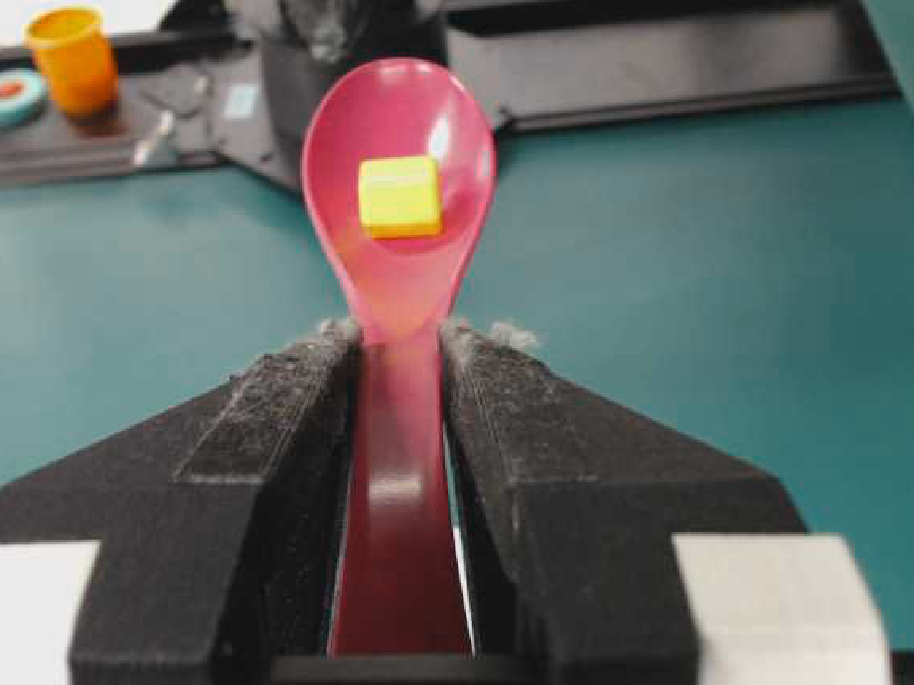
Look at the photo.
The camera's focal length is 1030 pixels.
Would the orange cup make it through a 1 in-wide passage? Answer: no
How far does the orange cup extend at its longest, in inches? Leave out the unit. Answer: 3.3
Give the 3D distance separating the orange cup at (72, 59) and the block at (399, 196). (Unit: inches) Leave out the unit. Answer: 25.3
